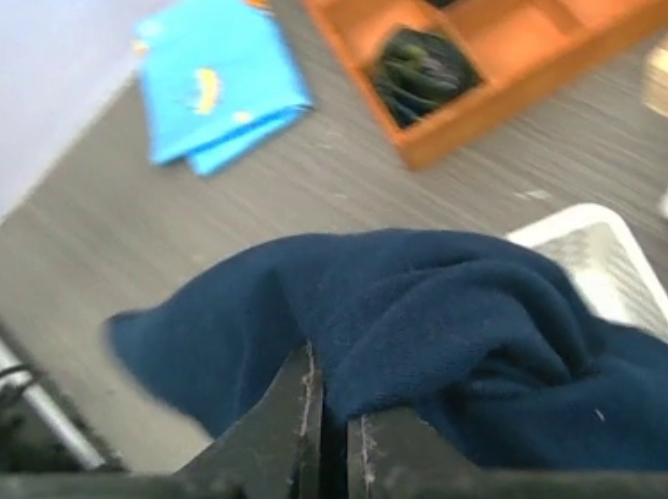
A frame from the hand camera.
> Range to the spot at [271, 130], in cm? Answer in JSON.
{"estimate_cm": 65}
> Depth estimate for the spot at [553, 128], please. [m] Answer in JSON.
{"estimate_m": 0.56}
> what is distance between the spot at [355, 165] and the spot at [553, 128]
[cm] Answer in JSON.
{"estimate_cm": 17}
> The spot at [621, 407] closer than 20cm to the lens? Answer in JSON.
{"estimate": true}
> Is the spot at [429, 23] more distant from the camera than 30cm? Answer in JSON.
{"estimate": true}
